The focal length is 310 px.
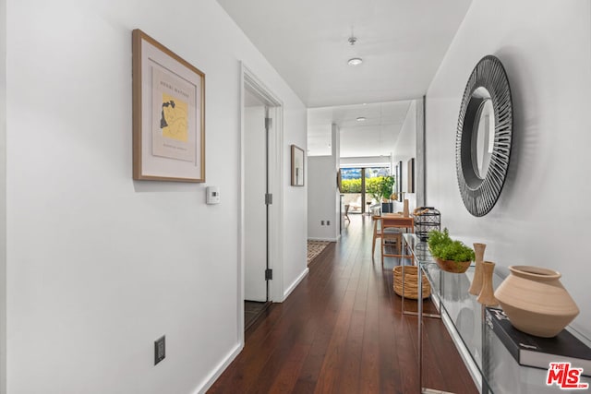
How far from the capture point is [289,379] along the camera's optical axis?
1.91m

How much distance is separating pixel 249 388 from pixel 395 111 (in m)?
5.10

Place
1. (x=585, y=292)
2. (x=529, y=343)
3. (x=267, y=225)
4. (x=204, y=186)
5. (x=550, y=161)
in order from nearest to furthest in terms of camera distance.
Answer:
(x=529, y=343) → (x=585, y=292) → (x=550, y=161) → (x=204, y=186) → (x=267, y=225)

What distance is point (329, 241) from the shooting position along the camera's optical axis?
6.96 metres

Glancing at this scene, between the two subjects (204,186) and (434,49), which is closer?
(204,186)

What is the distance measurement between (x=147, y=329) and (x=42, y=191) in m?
0.76

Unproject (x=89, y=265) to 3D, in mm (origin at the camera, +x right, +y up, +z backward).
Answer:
(-733, -243, -1088)

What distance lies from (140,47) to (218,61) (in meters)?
0.75

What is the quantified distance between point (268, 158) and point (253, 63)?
3.19 feet

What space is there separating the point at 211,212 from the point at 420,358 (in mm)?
1492

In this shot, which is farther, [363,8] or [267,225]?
[267,225]

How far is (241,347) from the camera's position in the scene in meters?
2.27

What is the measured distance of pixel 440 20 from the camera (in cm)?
218

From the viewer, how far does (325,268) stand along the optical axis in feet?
14.9

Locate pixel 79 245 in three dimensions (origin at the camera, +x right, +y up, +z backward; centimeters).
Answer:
(-74, -17, -105)

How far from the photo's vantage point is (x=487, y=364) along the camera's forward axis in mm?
888

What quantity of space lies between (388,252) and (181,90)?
5.00 metres

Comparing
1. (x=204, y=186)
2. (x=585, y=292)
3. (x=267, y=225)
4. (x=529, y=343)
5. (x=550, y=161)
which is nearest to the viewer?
(x=529, y=343)

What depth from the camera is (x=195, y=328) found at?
1.72 metres

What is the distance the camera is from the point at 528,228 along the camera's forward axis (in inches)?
50.8

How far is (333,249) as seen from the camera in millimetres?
6035

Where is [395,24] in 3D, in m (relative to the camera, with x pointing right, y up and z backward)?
(0.73, 1.25, -2.22)

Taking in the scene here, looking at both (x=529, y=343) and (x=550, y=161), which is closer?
(x=529, y=343)
